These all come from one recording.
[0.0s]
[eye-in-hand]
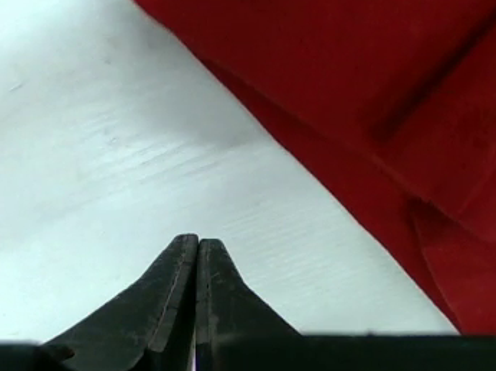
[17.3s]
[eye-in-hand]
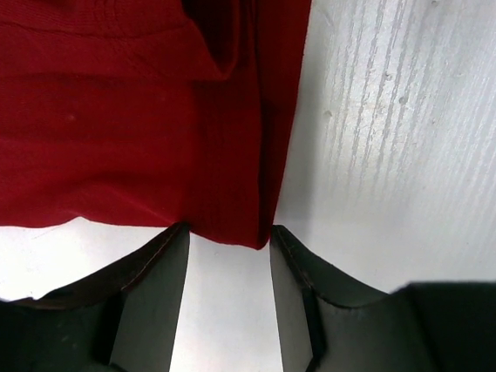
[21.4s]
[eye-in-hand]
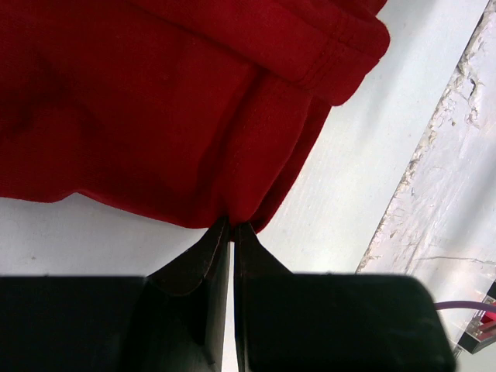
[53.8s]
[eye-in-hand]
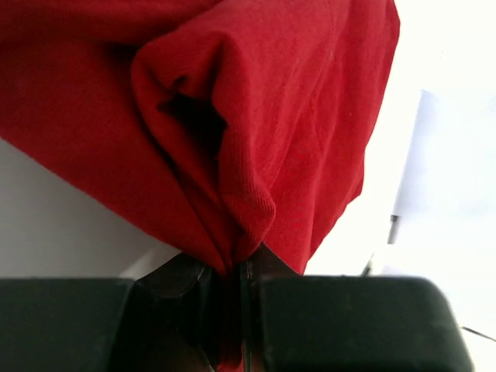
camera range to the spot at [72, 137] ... 3.5 inches.
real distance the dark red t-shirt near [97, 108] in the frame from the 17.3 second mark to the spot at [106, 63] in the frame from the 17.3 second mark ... 1.6 inches.
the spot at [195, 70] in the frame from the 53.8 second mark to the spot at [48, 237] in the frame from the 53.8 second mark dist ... 2.9 inches.
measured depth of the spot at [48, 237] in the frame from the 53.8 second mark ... 3.9 inches.
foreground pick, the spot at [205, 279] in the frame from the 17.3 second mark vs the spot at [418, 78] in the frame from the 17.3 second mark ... The spot at [418, 78] in the frame from the 17.3 second mark.
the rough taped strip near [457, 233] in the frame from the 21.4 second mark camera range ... 14.7 inches.
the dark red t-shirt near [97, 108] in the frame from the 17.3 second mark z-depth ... 5.2 inches.
